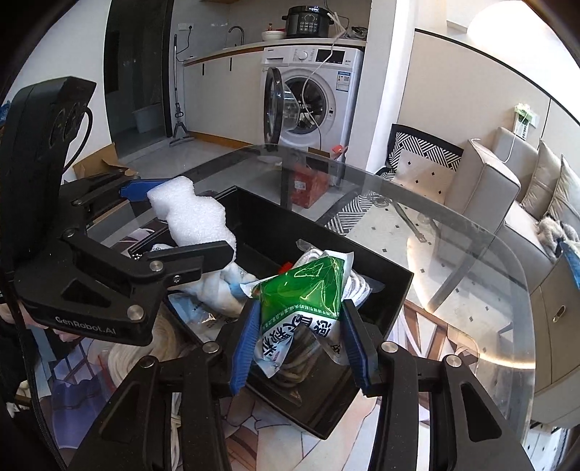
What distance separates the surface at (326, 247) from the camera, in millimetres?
169 mm, roughly.
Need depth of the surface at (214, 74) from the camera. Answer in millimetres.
Roughly 1277 mm.
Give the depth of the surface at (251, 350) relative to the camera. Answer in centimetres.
8.5 cm, roughly.
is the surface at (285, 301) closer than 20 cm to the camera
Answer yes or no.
Yes.
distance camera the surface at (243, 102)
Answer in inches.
The surface at (243, 102) sits about 52.7 in away.
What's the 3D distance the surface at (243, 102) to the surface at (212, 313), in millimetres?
Roughly 1683 mm.
